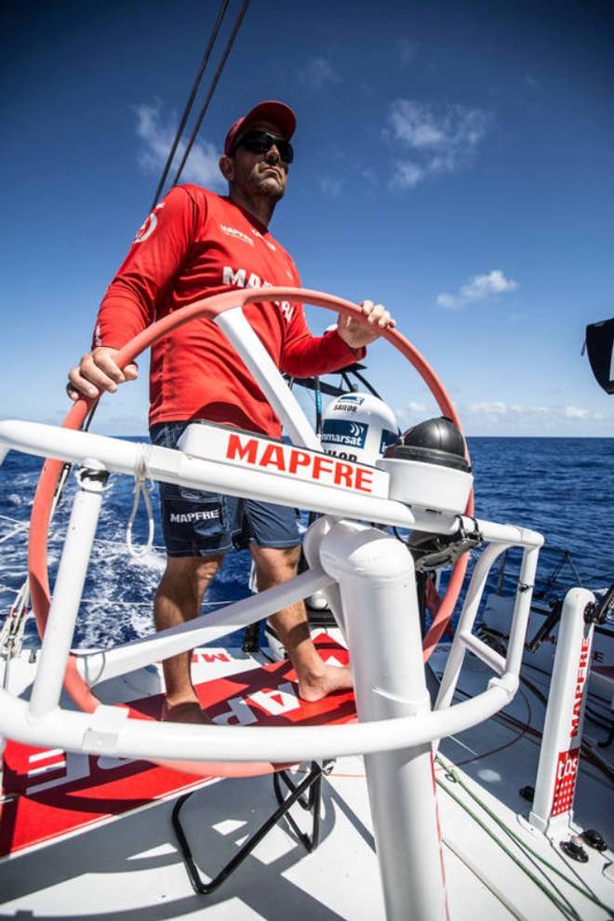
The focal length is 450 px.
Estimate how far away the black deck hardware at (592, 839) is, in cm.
152.4
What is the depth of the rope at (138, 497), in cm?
64.3
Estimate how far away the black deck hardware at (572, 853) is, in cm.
146.5
